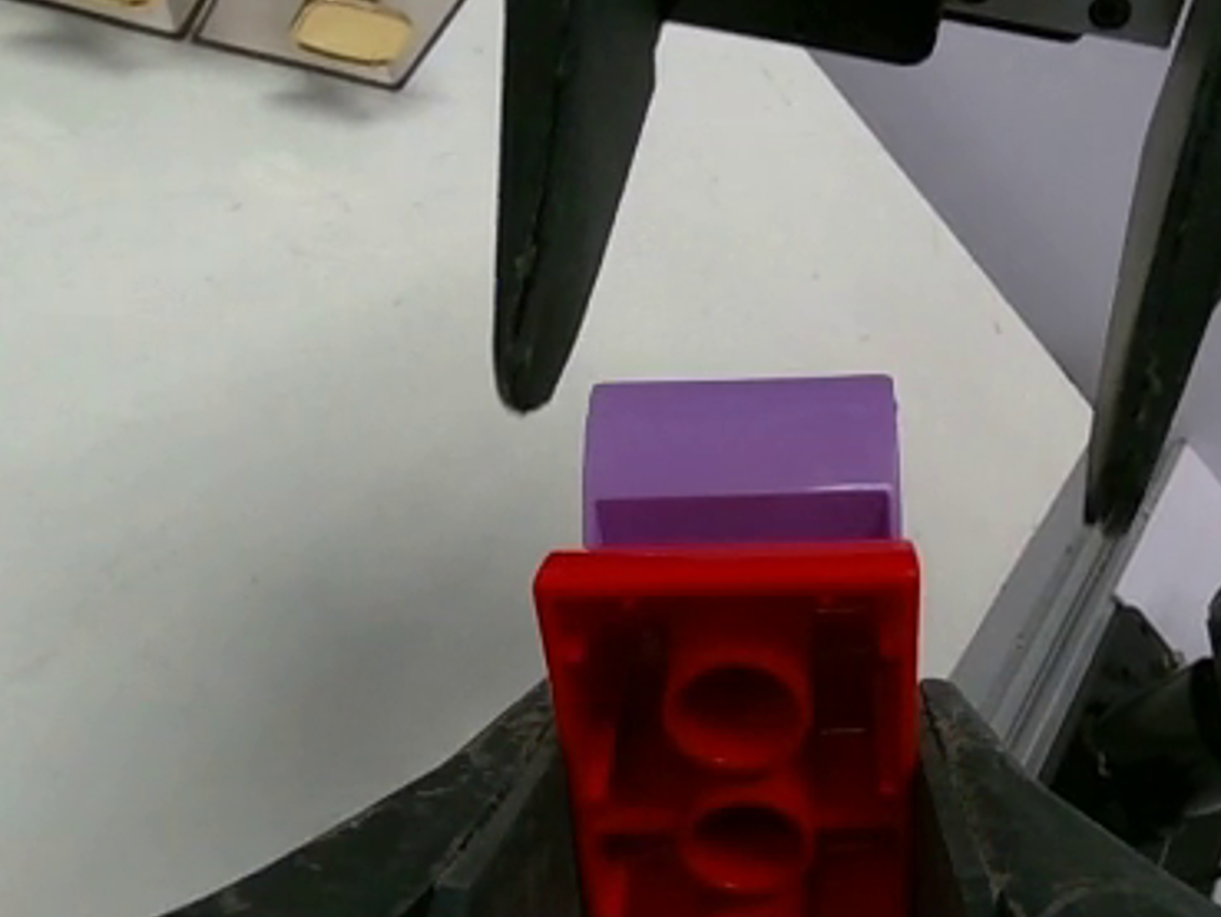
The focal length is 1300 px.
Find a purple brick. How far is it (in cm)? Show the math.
Pixel: (779, 458)
Edges: (585, 465), (899, 457)
Apparent span = sqrt((899 - 585)^2 + (465 - 457)^2) = 314 px
Physical span: about 3.1 cm
Distance from the camera = focal length * physical span / apparent span = 1300 * 3.1 / 314 = 12.8 cm
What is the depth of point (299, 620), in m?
0.36
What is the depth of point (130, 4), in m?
0.39
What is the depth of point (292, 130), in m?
0.44
